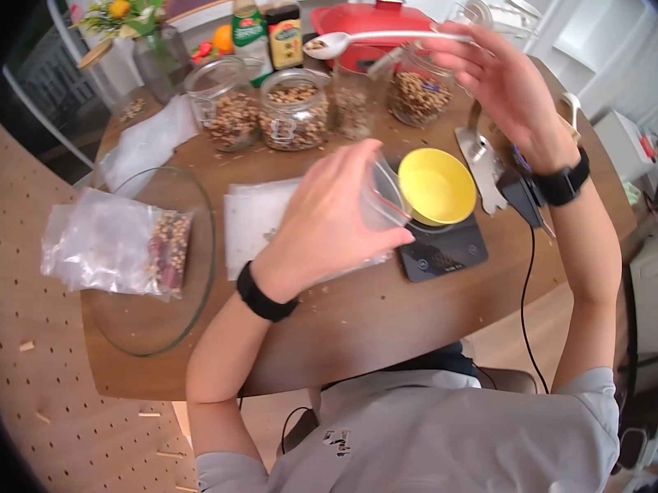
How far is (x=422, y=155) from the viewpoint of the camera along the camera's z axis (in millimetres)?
331

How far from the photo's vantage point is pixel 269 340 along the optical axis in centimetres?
34.0

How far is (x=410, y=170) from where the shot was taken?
338 millimetres

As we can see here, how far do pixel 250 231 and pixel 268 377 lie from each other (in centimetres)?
21.7

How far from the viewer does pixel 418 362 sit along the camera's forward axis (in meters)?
0.43

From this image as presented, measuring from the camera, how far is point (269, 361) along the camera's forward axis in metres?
0.33

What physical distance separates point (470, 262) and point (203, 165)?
48.0 centimetres

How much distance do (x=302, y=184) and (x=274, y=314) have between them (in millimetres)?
123

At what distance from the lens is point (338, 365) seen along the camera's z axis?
330 mm

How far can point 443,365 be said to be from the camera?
409 mm

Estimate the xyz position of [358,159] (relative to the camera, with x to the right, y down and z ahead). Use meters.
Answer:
(0.025, -0.076, 0.211)

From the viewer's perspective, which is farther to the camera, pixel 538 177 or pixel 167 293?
pixel 167 293

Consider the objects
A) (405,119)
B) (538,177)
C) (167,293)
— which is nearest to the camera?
(538,177)

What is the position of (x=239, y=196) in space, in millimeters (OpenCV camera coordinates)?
(-139, -77, 369)

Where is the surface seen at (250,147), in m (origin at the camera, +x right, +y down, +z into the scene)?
(-0.143, -0.177, 0.412)

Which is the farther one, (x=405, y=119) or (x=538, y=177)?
(x=405, y=119)

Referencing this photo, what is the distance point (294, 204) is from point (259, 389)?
0.903 feet

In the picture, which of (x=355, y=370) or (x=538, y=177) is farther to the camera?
(x=355, y=370)

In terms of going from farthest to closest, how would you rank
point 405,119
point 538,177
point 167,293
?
1. point 405,119
2. point 167,293
3. point 538,177

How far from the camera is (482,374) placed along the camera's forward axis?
493 mm

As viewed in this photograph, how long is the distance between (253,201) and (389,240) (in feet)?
0.78

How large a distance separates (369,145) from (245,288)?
0.17 metres

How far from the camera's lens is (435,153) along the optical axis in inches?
12.93
